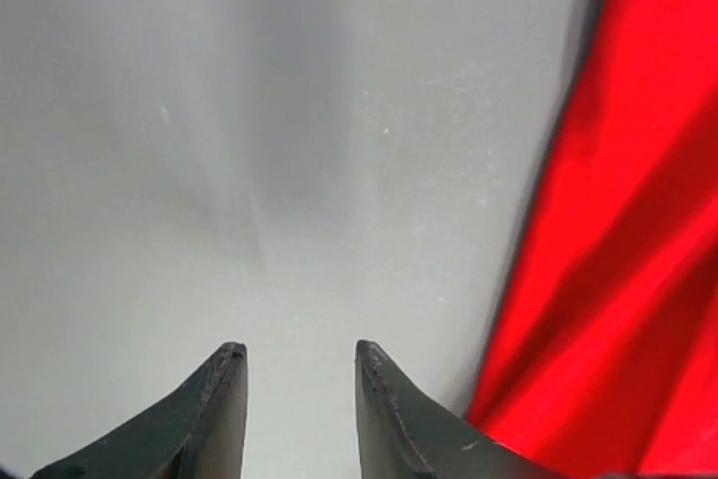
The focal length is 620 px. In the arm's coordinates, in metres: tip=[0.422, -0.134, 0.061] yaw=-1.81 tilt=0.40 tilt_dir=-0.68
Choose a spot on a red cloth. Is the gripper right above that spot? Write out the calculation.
Red cloth: pixel (641, 348)
Spot straight below the gripper: (274, 271)
Offset right in the picture ≈ 0.128 m
Offset up in the picture ≈ -0.038 m
Picture right, in the arm's axes = (cos(yaw), sin(yaw)) = (cos(-1.81), sin(-1.81)) = (-0.237, -0.972)
Picture up, in the arm's axes = (-sin(yaw), cos(yaw)) = (0.972, -0.237)
Move = offset right × picture right + offset up × picture up = 0.128 × (-0.237, -0.972) + (-0.038) × (0.972, -0.237) = (-0.067, -0.115) m
New position = tip + move = (0.422, -0.134) + (-0.067, -0.115) = (0.355, -0.249) m
Length of the move = √((-0.067)² + (-0.115)²) = 0.133 m
Lined up (within 0.02 m)? 0.133 ≥ 0.02, so no
